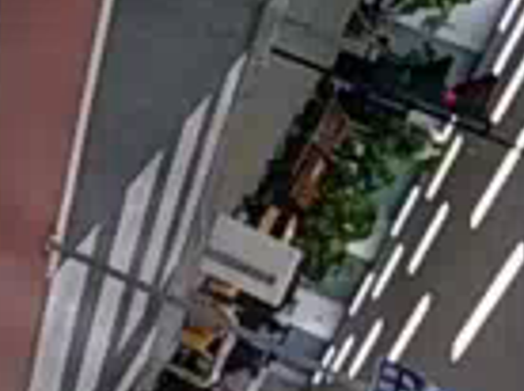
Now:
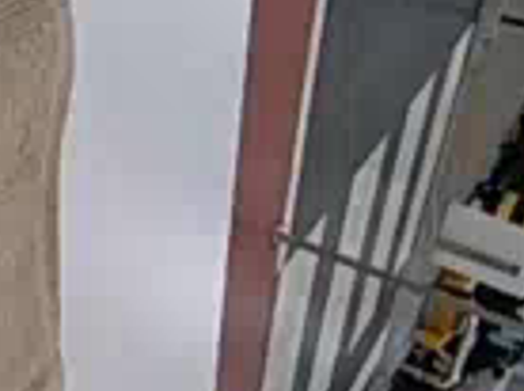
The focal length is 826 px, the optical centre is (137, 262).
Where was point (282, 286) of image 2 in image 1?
[54, 289]
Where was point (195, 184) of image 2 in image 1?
out of view
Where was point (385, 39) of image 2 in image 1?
[163, 62]
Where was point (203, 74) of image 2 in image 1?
out of view
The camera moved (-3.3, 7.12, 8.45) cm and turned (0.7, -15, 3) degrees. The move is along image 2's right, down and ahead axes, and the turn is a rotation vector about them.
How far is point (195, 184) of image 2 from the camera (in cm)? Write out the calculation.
Match in image 1: out of view, so can't triangulate
Depth by eye ~ 52.7 cm
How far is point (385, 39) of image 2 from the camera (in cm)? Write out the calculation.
Match in image 1: (163, 62)
Lens distortion: small
With the camera's turn undone = (163, 62) rotated by (-0.7, 15, -3) degrees = (375, 58)
Parallax in y = 58 - 39 = 19 px
Pixels from centre = 58 - 262 = -204 px
Depth = (focal length * move down - pixels from centre * move ahead) / parallax = (826 * 7.12 - (-204) * 8.45) / 19 = (5881.12 - (-1723.8)) / 19 = 7604.92 / 19 = 400.3 cm
